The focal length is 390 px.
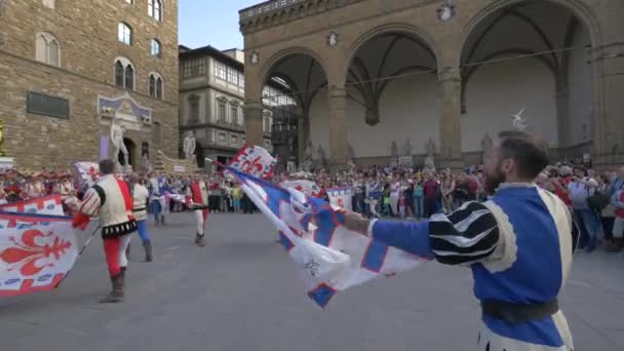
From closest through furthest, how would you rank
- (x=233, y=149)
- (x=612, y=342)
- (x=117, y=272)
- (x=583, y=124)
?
(x=612, y=342), (x=117, y=272), (x=583, y=124), (x=233, y=149)

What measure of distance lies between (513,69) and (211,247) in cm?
2731

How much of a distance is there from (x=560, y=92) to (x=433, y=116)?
8560 mm

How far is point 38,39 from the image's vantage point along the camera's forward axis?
89.7ft

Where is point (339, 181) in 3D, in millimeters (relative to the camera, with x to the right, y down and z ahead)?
(1310, 272, 18859)

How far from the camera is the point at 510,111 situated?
1126 inches

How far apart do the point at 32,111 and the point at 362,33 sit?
76.1 feet

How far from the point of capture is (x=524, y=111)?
28359 millimetres

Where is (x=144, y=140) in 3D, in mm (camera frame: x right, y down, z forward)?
(-15382, -3246, 35906)

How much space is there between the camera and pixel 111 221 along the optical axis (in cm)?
569

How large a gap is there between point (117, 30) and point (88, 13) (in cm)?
269

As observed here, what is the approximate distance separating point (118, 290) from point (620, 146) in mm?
22694

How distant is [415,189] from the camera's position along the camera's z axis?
16.8 m

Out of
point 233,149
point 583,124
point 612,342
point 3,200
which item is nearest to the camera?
point 612,342

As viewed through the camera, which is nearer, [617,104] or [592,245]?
[592,245]

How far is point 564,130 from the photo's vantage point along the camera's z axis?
2673cm

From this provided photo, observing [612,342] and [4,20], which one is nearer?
[612,342]

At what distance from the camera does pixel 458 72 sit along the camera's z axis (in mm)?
23516

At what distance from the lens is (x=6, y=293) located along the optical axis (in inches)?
199

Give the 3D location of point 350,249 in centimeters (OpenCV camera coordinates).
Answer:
(27, 52, 275)

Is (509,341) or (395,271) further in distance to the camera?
(395,271)

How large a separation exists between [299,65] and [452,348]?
32755 millimetres

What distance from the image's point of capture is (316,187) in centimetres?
1029
